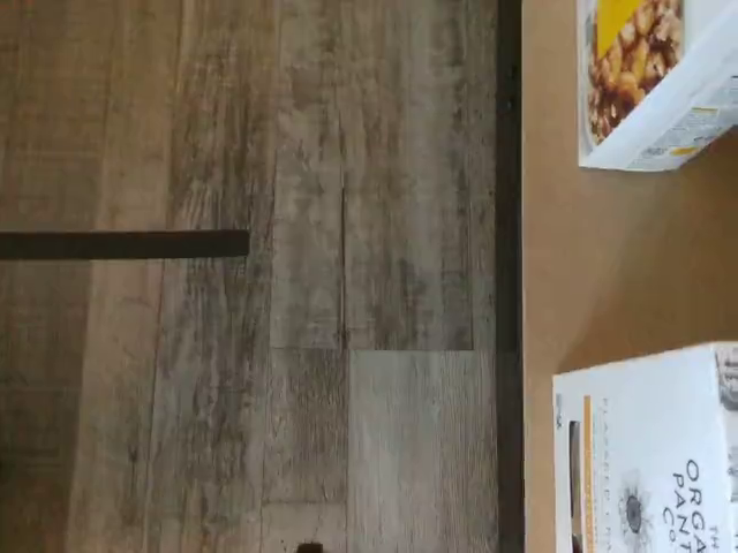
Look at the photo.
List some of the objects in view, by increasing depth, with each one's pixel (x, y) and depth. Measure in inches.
1. white food box: [646, 448]; 10.0 in
2. white food box: [657, 80]; 12.0 in

